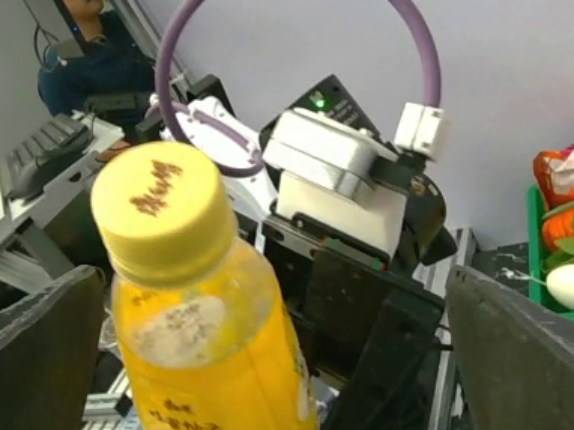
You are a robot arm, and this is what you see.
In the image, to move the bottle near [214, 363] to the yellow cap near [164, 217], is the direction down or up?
Up
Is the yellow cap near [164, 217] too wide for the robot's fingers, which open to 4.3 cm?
Nope
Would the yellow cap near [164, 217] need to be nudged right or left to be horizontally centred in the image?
Right
